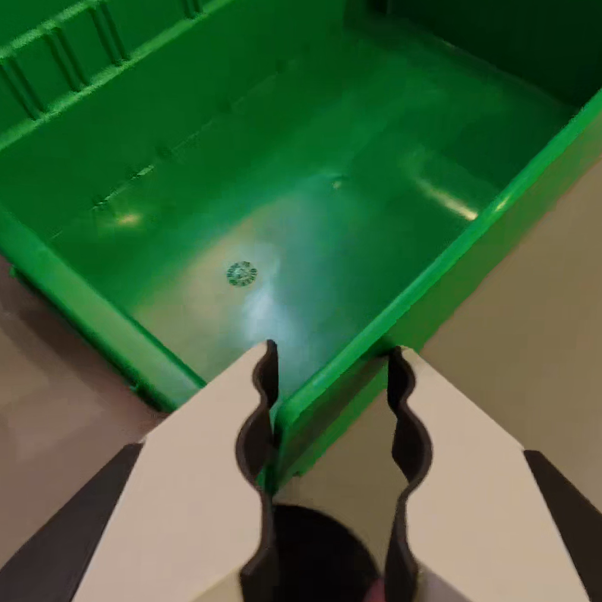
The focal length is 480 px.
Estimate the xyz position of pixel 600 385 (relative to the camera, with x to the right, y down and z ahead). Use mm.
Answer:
(134, 38, 203)

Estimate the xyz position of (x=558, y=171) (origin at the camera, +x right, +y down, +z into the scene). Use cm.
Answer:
(8.9, -4.3, 17.2)

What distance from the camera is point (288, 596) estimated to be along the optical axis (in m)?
0.163

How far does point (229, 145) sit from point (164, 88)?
0.042 meters

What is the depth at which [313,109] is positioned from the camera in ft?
1.017

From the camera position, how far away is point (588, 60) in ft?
0.900

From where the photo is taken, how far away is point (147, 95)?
0.273 m

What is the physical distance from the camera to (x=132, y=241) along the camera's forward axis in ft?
0.876

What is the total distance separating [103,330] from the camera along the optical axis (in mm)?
168

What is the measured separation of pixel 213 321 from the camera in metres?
0.238

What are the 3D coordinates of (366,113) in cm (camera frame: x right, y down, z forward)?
(4.0, -10.5, 30.5)

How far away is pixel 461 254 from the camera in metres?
0.132

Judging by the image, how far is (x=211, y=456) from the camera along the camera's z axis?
0.287 feet
